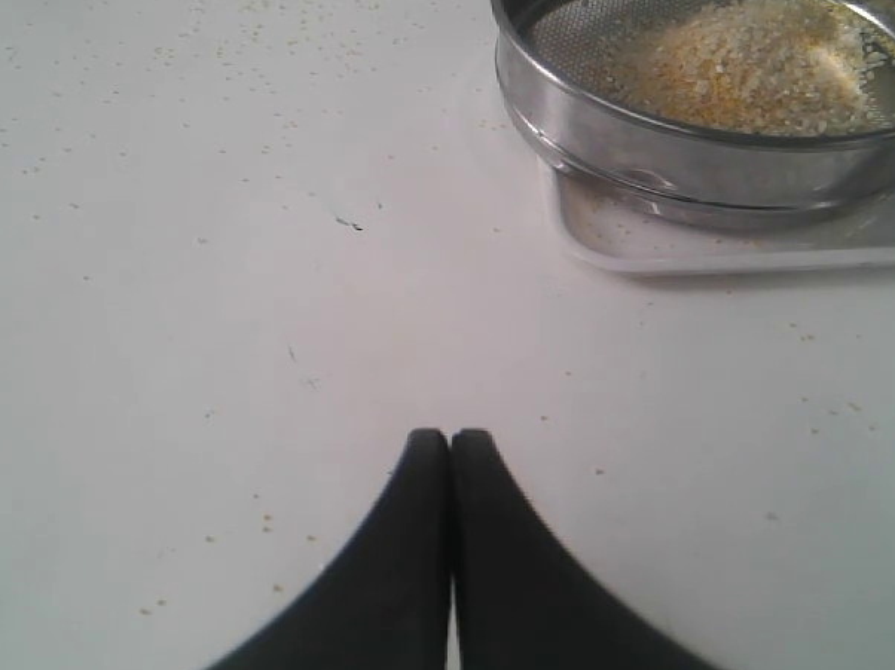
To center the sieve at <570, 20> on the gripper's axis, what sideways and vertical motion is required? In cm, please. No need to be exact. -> The sideways and vertical offset from the gripper's axis to the sieve at <570, 20> is 7cm to the right and 7cm up.
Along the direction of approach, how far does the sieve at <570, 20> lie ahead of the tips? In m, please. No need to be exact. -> 0.31m or so.
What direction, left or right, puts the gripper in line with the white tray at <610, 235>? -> Right.
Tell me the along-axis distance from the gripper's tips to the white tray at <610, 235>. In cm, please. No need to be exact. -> Roughly 19cm ahead of the tips.
